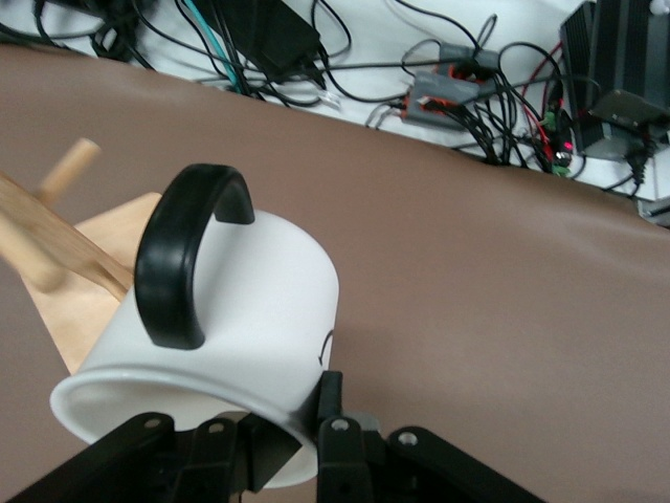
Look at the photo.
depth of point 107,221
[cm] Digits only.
44.7

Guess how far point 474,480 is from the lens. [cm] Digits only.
9.4

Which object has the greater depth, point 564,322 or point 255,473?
point 564,322

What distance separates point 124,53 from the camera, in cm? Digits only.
50.1

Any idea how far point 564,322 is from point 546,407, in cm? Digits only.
11.7

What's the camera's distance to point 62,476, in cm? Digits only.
9.3

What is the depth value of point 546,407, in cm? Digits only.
51.4

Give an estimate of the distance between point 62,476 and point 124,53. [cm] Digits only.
54.8

